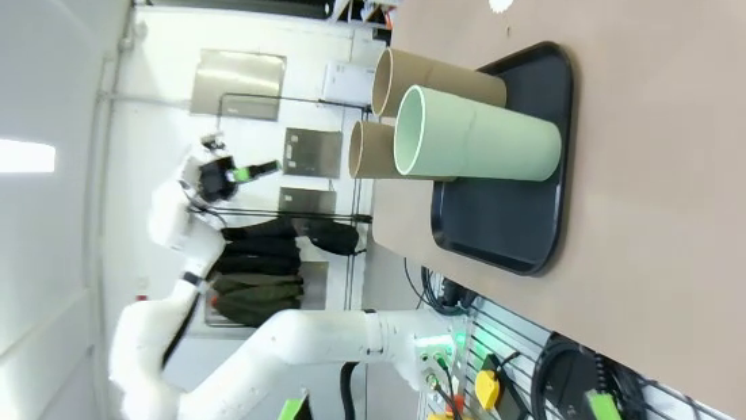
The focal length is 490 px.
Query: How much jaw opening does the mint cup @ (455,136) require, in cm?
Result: Just about 7.2 cm.
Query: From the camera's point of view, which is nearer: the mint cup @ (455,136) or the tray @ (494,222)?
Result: The mint cup, I think.
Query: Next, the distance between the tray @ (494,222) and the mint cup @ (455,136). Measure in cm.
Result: I'd say 20.4 cm.
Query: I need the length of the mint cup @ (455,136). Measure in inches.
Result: Approximately 6.9 in.
